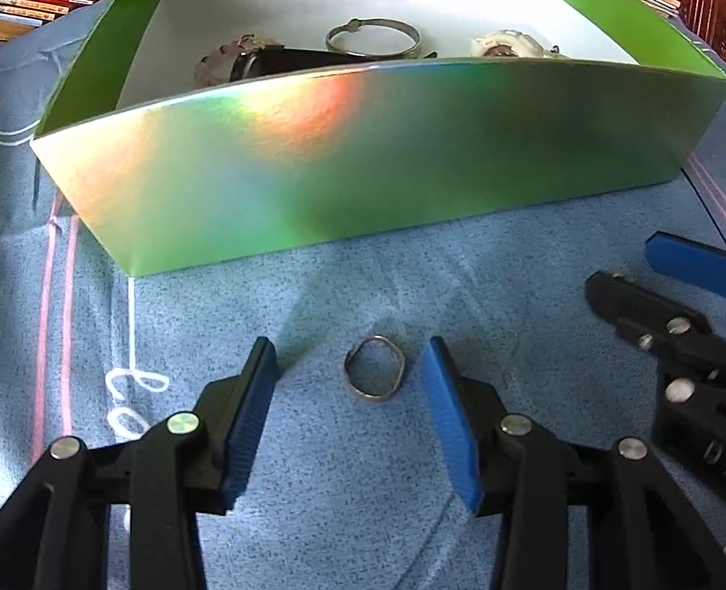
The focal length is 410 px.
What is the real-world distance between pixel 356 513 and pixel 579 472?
0.219ft

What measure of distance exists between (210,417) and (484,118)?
0.109 meters

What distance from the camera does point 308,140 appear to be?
0.335 ft

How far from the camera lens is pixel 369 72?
0.087 meters

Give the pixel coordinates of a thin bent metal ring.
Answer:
(373, 369)

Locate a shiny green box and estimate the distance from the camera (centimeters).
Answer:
(385, 156), 11.5 centimeters

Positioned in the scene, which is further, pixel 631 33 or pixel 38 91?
pixel 38 91

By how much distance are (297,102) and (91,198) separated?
0.223 feet

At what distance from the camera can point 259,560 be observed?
0.331 ft

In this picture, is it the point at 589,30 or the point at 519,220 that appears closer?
the point at 519,220

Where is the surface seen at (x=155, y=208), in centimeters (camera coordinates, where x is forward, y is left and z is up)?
(11.0, 6.3, 2.5)

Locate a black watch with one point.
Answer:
(273,60)

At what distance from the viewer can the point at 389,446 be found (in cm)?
12.0

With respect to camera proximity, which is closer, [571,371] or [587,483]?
[587,483]

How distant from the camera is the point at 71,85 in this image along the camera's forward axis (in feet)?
0.302

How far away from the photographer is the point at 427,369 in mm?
120

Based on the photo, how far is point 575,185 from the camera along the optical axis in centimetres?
15.4

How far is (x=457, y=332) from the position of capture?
0.452 ft

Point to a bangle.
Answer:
(373, 38)

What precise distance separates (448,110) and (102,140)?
9.3 centimetres

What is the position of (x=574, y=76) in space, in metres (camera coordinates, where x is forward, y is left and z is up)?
(0.099, -0.066, 0.064)
